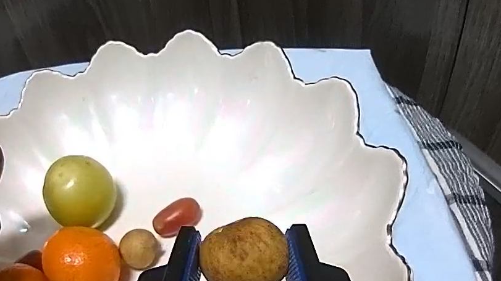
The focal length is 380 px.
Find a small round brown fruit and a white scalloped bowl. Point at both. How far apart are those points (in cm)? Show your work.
Small round brown fruit: at (244, 256), depth ≈ 10.2 cm
White scalloped bowl: at (186, 119), depth ≈ 27.3 cm
Gap across the image ≈ 6.1 cm
Depth gap = 27.3 − 10.2 = 17.1 cm
Straight-line distance = √(gap across the image² + depth gap²) = √(6.1² + 17.1²) = 18.2 cm
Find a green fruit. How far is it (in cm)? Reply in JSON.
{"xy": [79, 189], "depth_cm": 20.8}
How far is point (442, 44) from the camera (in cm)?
29.7
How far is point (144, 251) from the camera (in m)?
0.199
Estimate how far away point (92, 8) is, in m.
0.476
